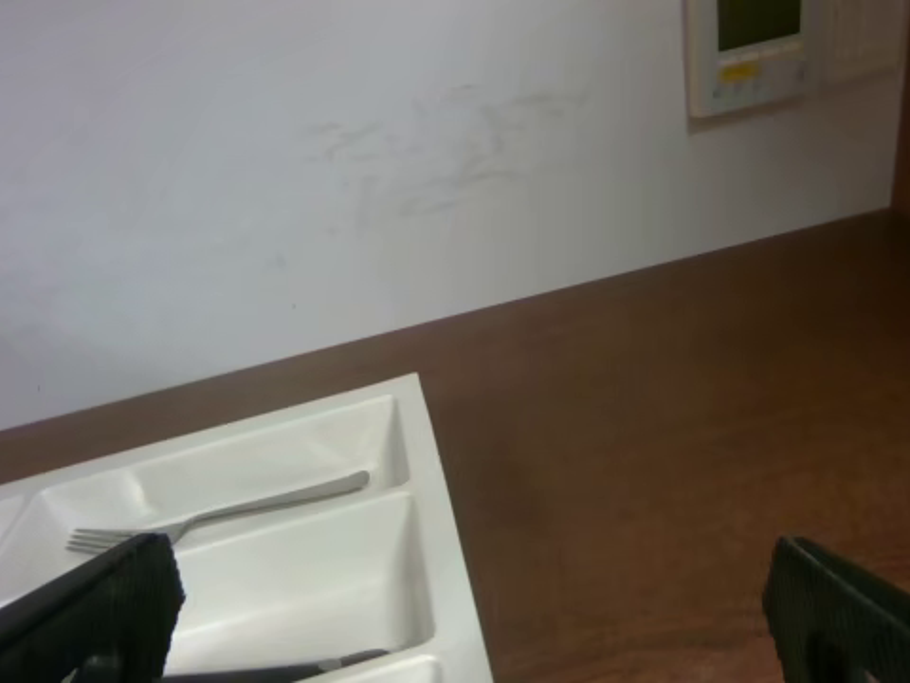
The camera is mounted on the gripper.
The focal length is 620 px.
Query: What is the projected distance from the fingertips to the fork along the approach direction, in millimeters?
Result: 242 mm
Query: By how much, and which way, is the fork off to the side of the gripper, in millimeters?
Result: 254 mm to the left
